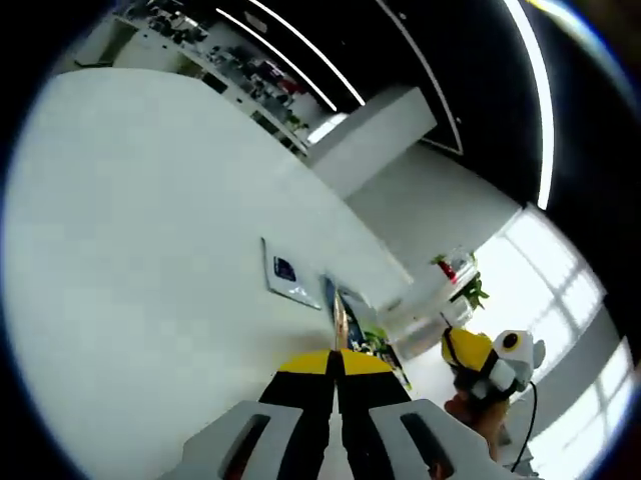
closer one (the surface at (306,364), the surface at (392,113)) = surface at (306,364)
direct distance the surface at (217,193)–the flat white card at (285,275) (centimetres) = 10.0
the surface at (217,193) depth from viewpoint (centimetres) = 17.2
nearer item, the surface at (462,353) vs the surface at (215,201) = surface at (462,353)
